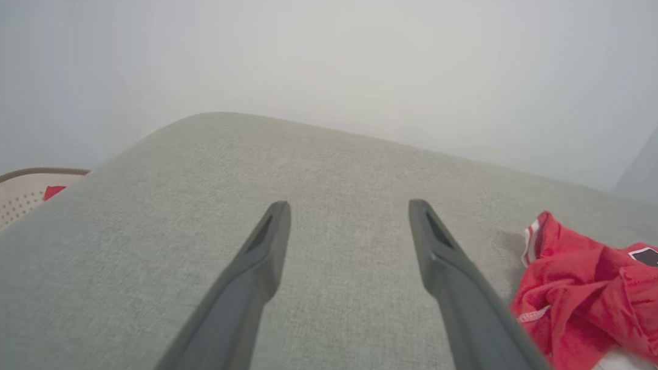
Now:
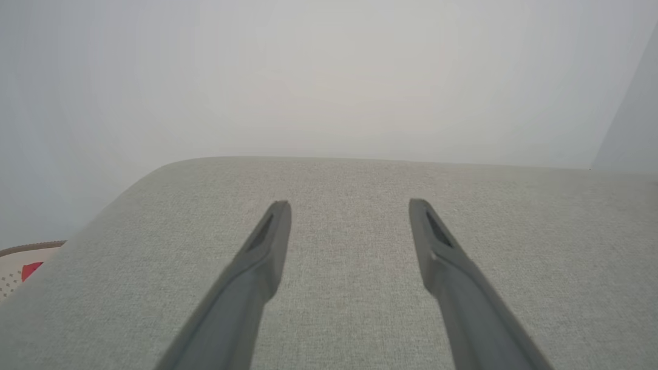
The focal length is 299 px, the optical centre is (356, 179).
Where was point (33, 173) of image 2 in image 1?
[67, 101]
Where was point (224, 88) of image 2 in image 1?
[266, 49]
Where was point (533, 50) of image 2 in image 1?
[578, 64]
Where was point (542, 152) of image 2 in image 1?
[565, 169]
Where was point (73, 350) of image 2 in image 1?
[108, 259]
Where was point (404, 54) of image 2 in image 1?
[449, 46]
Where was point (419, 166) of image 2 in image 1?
[447, 156]
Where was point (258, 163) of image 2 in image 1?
[291, 126]
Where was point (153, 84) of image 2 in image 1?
[198, 33]
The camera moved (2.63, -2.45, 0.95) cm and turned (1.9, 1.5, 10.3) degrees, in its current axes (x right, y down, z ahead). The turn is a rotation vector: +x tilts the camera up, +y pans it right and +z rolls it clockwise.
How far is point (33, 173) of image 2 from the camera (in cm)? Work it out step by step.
Same point in image 1: (67, 101)
Lens distortion: too large to triangulate
Estimated depth ~ 67.7 cm
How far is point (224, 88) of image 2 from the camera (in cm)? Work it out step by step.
Same point in image 1: (266, 49)
Lens distortion: small
Corrected for the turn = (266, 49) rotated by (-1.9, -1.5, -10.3) degrees = (238, 78)
Parallax in x = 238 - 224 = 14 px
Pixels from centre = 238 - 356 = -118 px
Depth = (focal length * move right - pixels from centre * move ahead) / parallax = (299 * 2.63 - (-118) * 0.95) / 14 = (786.37 - (-112.1)) / 14 = 898.47 / 14 = 64.2 cm
